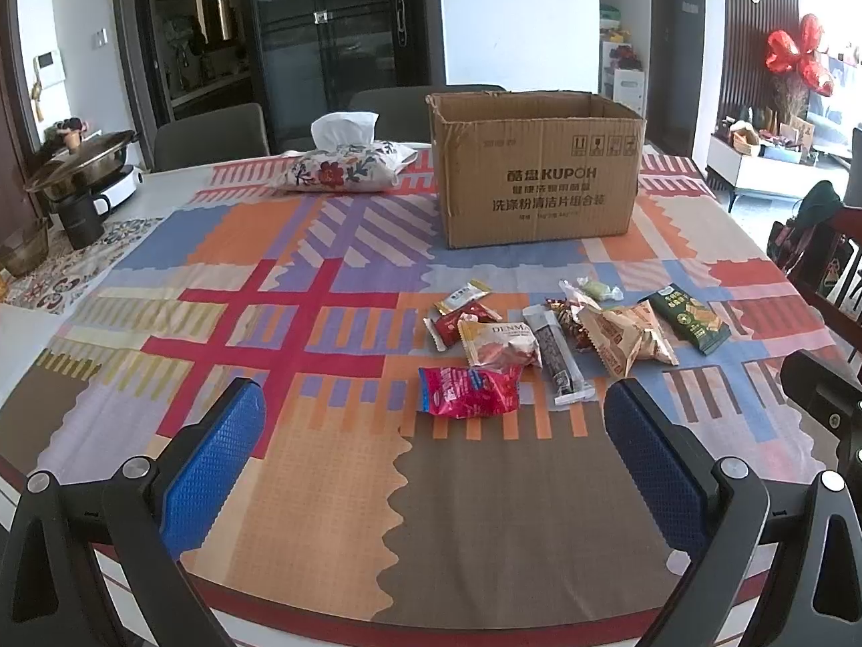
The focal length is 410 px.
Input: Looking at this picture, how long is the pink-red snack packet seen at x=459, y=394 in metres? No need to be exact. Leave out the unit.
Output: 0.07
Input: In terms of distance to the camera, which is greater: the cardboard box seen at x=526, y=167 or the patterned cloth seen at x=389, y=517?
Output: cardboard box
